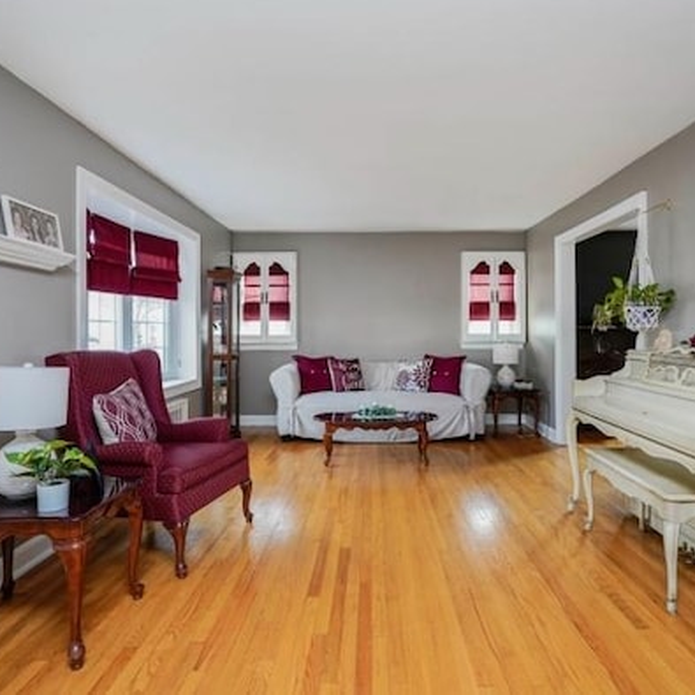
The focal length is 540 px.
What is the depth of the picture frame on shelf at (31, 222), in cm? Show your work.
Edge pixels: (0, 196), (64, 248)
True size: about 41.3 cm
Apparent size = sqrt((64 - 0)^2 + (248 - 196)^2) = 82 px
Depth = focal length * true size / apparent size = 540 * 41.3 / 82 = 272.0 cm
